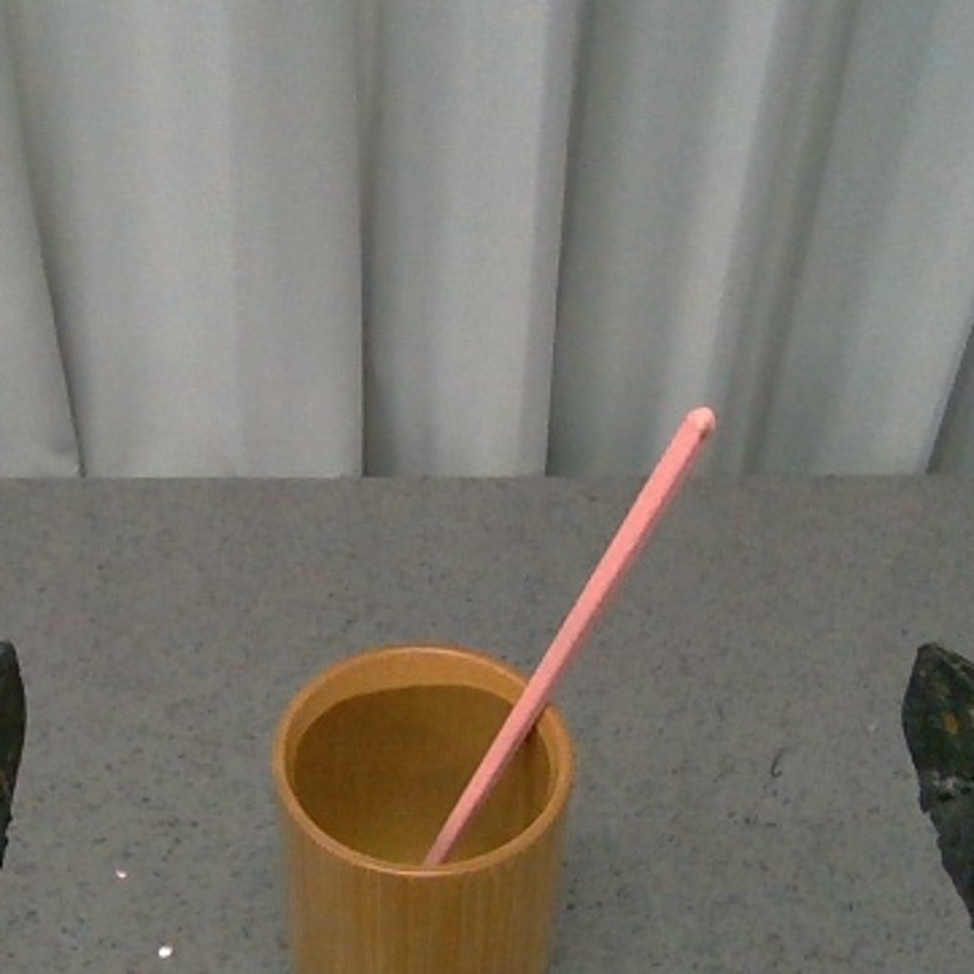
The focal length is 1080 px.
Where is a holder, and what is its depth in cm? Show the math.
Location: (422, 878)
Edge pixels: (287, 856), (559, 856)
Apparent span = 559 - 287 = 272 px
True span ≈ 7.2 cm
Depth = focal length * true span / apparent span = 1080 * 7.2 / 272 = 28.6 cm
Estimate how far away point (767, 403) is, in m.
0.698
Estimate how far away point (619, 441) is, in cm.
68.4
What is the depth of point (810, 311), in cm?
66.1
